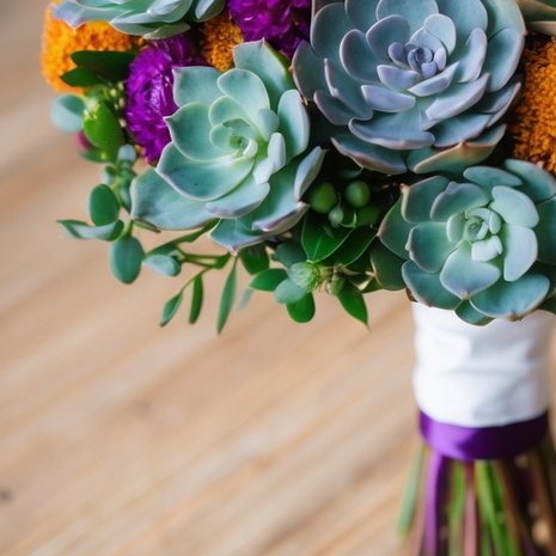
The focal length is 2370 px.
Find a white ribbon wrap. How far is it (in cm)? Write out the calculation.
Position in the image: (481, 368)
Endpoints: (416, 362), (550, 374)
Span in pixels = sqrt((550 - 416)^2 + (374 - 362)^2) = 135 px
Real span: about 4.7 cm
Distance = focal length * real span / span in pixels = 2370 * 4.7 / 135 = 82.5 cm
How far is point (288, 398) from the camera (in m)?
1.02
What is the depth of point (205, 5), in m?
0.71
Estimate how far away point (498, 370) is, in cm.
82.8
